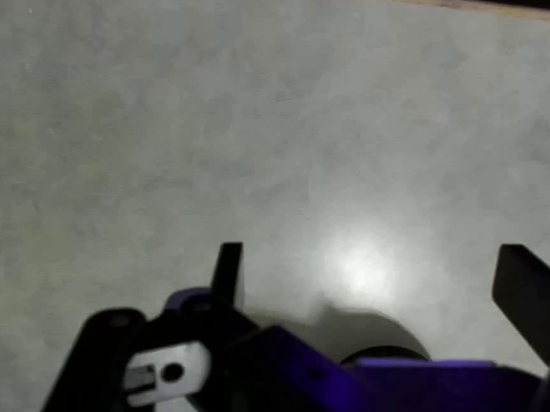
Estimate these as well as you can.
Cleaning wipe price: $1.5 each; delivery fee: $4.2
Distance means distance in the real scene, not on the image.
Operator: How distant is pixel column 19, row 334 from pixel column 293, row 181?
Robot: The distance is about 38.0 cm.
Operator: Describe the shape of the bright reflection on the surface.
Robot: A soft, roundish spot
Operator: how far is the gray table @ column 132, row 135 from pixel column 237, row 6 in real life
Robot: Straight line: 17.6 cm.
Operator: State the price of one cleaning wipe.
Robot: One cleaning wipe costs $1.5.
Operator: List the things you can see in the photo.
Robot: A mottled gray surface and parts of a dark gripper with a light metal bracket are in view.
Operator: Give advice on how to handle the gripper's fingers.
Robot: Keep your own fingers clear of the gap between them so they don't get pinched when the gripper closes.
